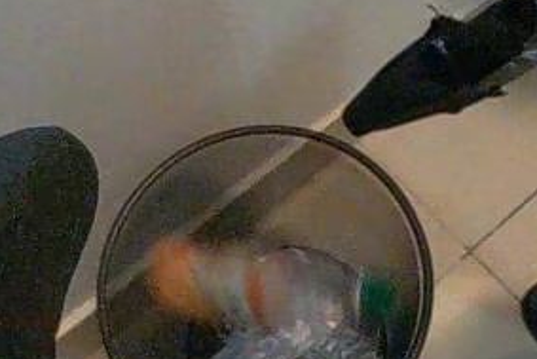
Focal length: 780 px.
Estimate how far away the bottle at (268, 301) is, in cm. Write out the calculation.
True size ~ 7.5 cm
Edges: (267, 329), (272, 252)
Size in pixels = sqrt((272 - 267)**2 + (329 - 252)**2) = 77 px
Distance = focal length * true size / size in pixels = 780 * 7.5 / 77 = 76.0 cm
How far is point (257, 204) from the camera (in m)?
0.751
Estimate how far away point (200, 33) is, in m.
0.580
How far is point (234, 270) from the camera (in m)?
0.760
